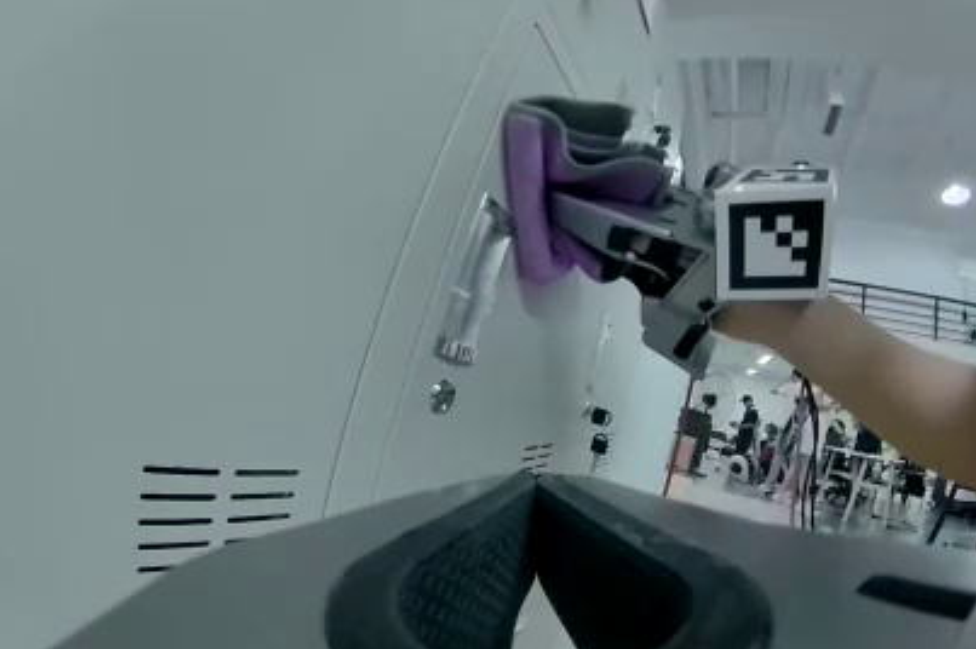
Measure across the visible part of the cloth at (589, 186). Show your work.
Real size ≈ 10.8 cm
Endpoints: (509, 193), (668, 181)
Apparent size = √((668 − 509)² + (193 − 181)²) = 159 px
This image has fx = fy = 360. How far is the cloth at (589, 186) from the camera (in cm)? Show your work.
Distance = focal length × real size / apparent size = 360 × 10.8 / 159 = 24.5 cm
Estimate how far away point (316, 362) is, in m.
0.145
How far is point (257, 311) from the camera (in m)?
0.120
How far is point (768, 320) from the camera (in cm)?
21.8
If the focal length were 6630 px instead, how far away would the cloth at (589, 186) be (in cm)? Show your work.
Distance = focal length × real size / apparent size = 6630 × 10.8 / 159 = 450.3 cm
